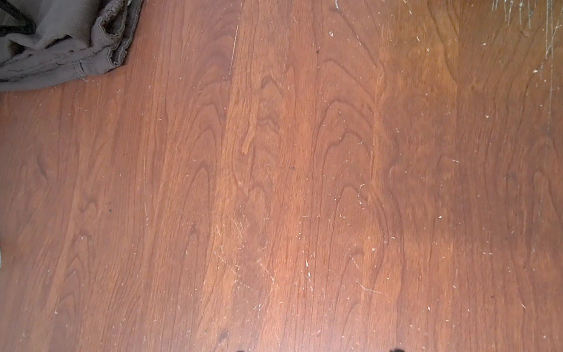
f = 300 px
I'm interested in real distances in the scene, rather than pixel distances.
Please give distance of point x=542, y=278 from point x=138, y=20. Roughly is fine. ~47 cm.
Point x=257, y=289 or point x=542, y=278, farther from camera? Point x=257, y=289.
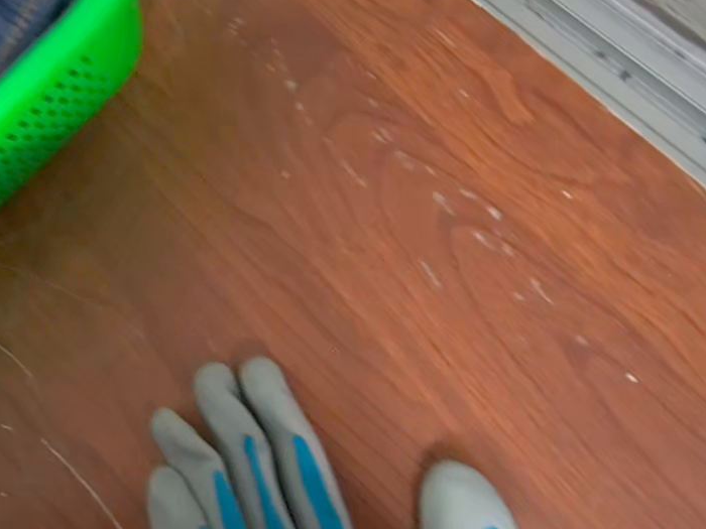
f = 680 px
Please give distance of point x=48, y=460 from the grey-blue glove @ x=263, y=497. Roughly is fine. ~10 cm.
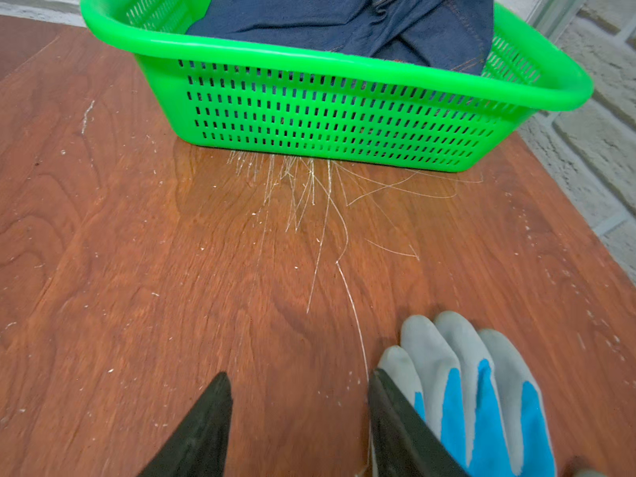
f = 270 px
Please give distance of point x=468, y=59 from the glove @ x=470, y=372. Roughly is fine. ~27 cm.
